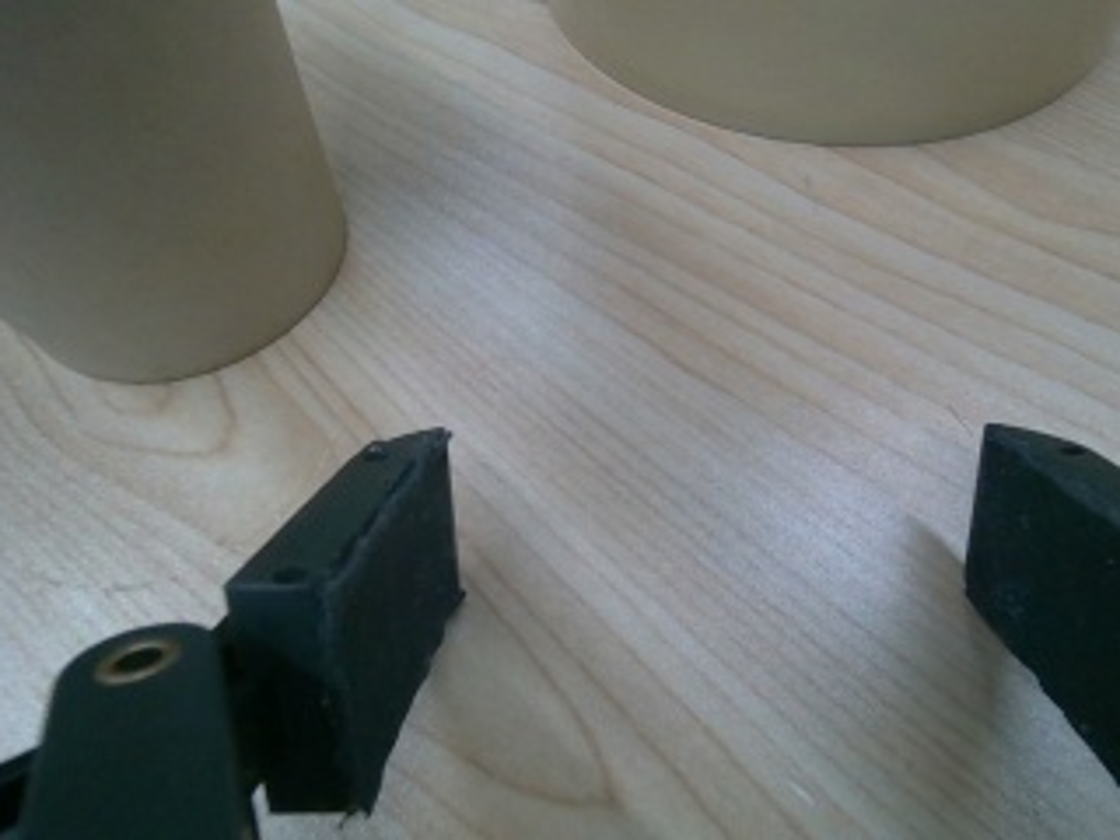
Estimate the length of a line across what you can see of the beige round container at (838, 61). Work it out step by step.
True span: about 9.9 cm
Edges: (603, 73), (1090, 73)
Span in the image = 1090 - 603 = 487 px
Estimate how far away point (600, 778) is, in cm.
9.2
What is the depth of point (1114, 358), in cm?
12.2
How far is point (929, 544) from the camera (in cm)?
10.7
